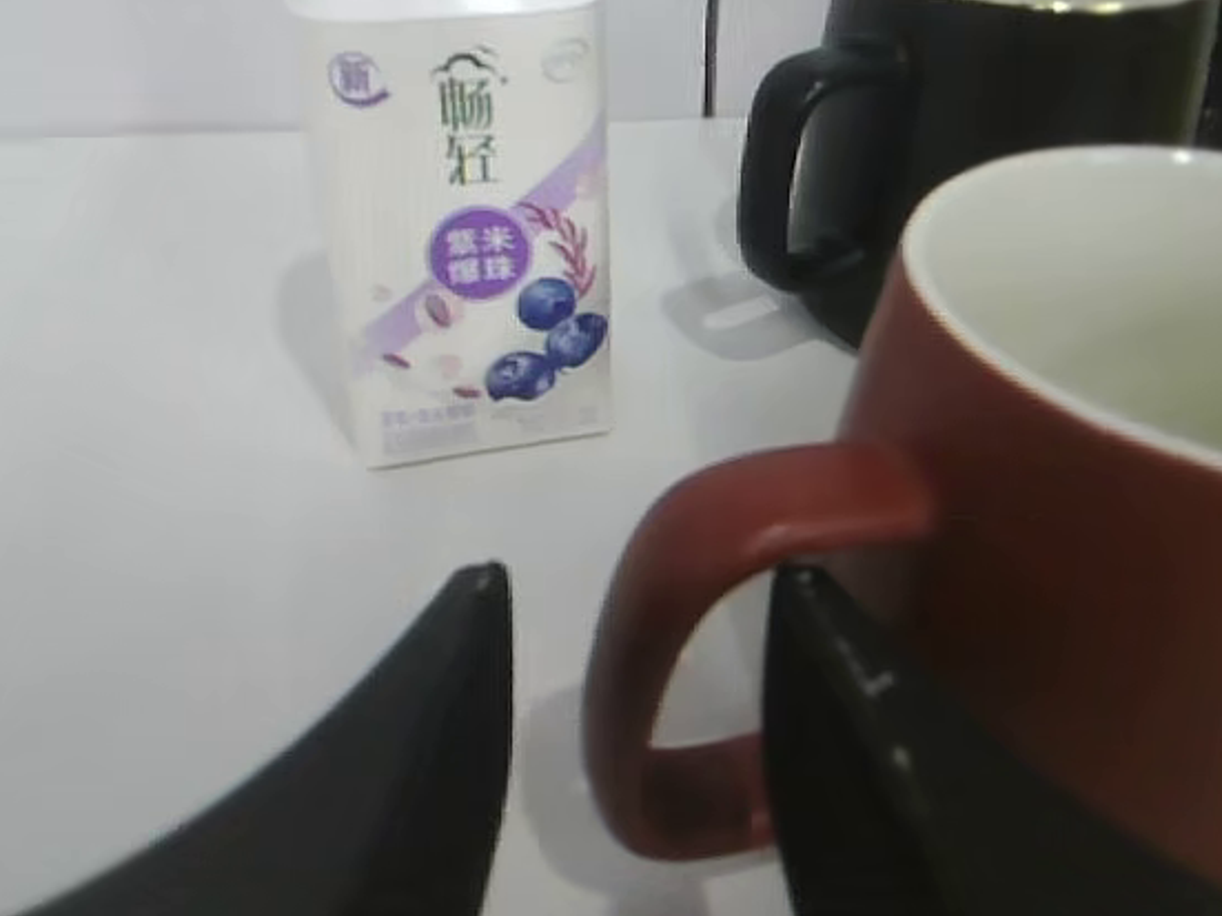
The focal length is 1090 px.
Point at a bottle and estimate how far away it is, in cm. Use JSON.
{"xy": [444, 7], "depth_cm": 18.1}
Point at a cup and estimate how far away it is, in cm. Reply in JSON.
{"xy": [988, 41], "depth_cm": 21.7}
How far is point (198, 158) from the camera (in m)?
0.36
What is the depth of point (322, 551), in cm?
20.4
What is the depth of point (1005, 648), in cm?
11.5
